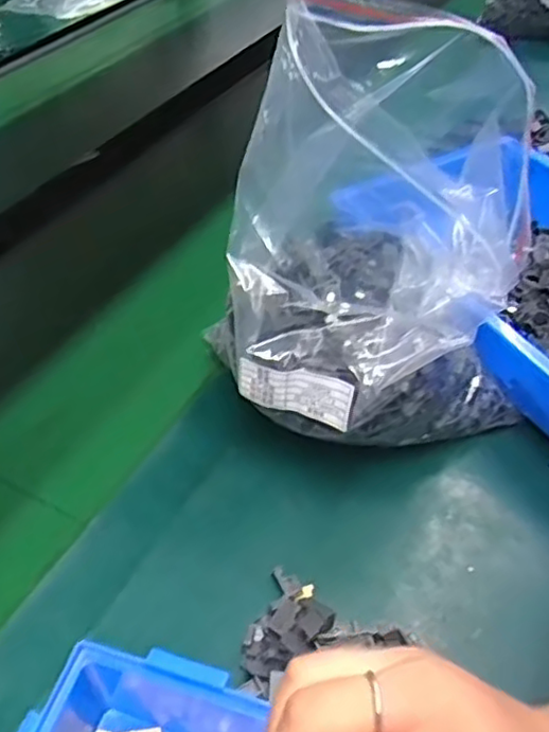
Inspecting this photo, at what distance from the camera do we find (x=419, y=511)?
45.3 centimetres

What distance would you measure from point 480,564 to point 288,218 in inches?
9.63

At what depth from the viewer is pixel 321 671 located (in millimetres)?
238

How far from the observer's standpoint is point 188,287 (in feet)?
1.980

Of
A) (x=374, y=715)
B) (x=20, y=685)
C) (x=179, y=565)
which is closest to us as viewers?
(x=374, y=715)

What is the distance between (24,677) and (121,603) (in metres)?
0.062

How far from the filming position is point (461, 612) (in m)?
0.406

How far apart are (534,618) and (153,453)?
26.2cm

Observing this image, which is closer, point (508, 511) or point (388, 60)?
point (388, 60)

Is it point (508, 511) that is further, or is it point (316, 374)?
point (508, 511)

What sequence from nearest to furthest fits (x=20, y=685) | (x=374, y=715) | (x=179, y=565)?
(x=374, y=715) → (x=20, y=685) → (x=179, y=565)

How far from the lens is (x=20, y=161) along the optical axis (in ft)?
3.341

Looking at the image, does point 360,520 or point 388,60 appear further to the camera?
point 360,520

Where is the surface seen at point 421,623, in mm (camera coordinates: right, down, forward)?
(85, 149, 400)

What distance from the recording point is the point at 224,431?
0.499 metres

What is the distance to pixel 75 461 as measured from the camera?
0.482 meters

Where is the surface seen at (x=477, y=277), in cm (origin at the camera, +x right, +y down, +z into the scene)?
(12.4, -5.4, 42.2)

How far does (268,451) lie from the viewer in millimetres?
491

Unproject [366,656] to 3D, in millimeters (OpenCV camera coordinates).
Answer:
(32, 101, 239)

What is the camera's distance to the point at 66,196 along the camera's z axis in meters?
0.739

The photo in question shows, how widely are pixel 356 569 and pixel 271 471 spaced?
0.091m

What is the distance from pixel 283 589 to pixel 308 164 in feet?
0.835
